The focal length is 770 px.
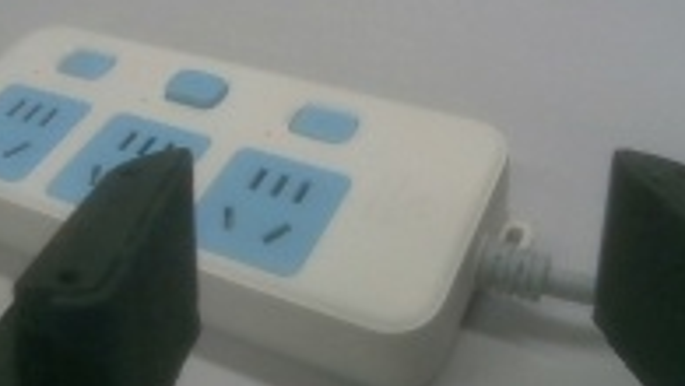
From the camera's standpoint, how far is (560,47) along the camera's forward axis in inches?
10.71

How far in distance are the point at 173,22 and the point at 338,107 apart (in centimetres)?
11.6

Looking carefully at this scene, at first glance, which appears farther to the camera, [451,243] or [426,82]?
[426,82]

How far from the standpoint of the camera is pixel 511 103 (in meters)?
0.255

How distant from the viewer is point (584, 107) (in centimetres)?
25.1

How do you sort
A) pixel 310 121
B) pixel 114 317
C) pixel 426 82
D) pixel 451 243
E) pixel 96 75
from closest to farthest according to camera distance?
pixel 114 317
pixel 451 243
pixel 310 121
pixel 96 75
pixel 426 82

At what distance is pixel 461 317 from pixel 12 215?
0.123 m

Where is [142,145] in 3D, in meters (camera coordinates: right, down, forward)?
(-0.055, -0.013, 0.210)

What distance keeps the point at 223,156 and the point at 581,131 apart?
0.116 meters

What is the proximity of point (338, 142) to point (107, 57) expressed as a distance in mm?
86

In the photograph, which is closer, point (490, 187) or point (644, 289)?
point (644, 289)

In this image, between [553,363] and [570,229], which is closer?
[553,363]

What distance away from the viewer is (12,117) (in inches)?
8.80

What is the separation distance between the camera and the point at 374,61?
10.82 inches

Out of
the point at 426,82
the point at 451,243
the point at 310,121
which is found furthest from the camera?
the point at 426,82

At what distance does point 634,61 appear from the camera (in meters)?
0.264

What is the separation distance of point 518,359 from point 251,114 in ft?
0.318

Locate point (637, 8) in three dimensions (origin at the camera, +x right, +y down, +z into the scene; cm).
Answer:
(11.1, -6.9, 28.4)

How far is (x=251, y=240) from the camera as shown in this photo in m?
0.185

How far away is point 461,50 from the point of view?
10.84 inches

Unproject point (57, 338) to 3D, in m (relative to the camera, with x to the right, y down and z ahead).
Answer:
(-0.025, 0.013, 0.068)

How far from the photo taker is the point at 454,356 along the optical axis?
19.5cm

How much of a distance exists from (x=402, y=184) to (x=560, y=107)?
0.086 m
